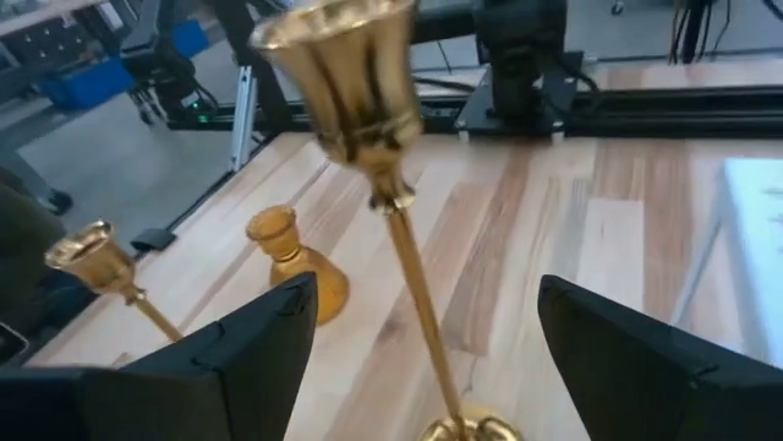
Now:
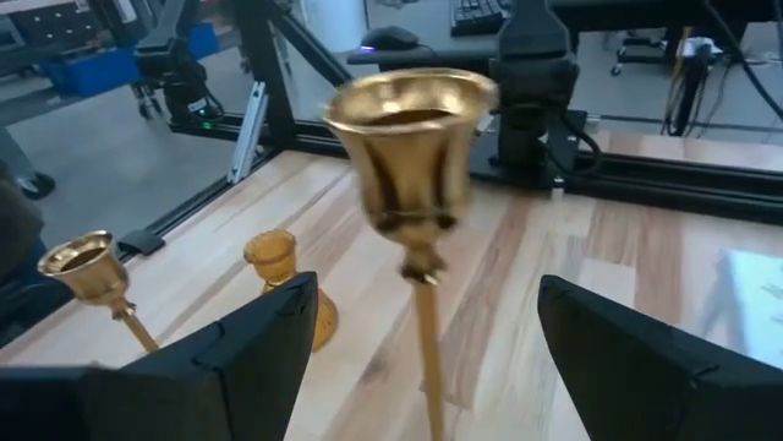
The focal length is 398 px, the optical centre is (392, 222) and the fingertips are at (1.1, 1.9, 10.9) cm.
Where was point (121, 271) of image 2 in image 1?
[125, 258]
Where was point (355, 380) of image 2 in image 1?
[371, 342]
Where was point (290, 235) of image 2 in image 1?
[290, 209]
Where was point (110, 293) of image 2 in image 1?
[118, 280]
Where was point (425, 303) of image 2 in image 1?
[399, 231]
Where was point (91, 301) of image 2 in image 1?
[102, 290]
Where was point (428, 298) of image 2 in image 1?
[402, 226]
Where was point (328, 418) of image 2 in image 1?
[349, 380]
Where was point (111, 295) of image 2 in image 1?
[120, 282]
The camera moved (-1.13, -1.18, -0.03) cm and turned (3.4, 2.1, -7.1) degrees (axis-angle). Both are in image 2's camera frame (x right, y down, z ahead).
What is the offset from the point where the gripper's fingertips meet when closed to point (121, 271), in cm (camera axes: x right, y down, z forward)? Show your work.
Same point in image 1: (125, 258)
Lens distortion: small
With the camera's turn undone = (125, 258) rotated by (-3.4, -2.1, 7.1) degrees = (98, 248)
Shift in x = 98 - 121 = -23 px
Pixels from centre = 98 - 392 = -294 px
Depth = (focal length × move right - pixels from centre × move ahead) / shift = (398 × (-1.13) - (-294) × (-0.03)) / (-23) = (-449.74 - 8.82) / (-23) = -458.56 / (-23) = 19.9 cm
Right of the camera ≈ -13.7 cm
Down from the camera ≈ 2.5 cm
From the fingertips = (right, down, depth) - fingertips = (-13.7, 2.5, 19.9) - (1.1, 1.9, 10.9) = (-14.8, 0.6, 9.0) cm
If I closed now, would that point be between the fingertips? no
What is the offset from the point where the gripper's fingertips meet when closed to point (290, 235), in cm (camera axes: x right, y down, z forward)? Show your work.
Same point in image 1: (290, 209)
Lens distortion: small
With the camera's turn undone = (290, 209) rotated by (-3.4, -2.1, 7.1) degrees = (275, 219)
Shift in y = 219 - 235 = -16 px
Pixels from centre = 219 - 222 = -3 px
Depth = (focal length × move down - pixels from centre × move ahead) / shift = (398 × (-1.18) - (-3) × (-0.03)) / (-16) = (-469.64 - 0.09) / (-16) = -469.73 / (-16) = 29.4 cm
Right of the camera = (x - centre x) × depth / focal length = (290 - 392) × 29.4 / 398 = -7.5 cm
Down from the camera = (y - centre y) × depth / focal length = (235 - 222) × 29.4 / 398 = 1.0 cm
From the fingertips = (right, down, depth) - fingertips = (-7.5, 1.0, 29.4) - (1.1, 1.9, 10.9) = (-8.6, -0.9, 18.5) cm
If I closed now, would that point be between the fingertips? no
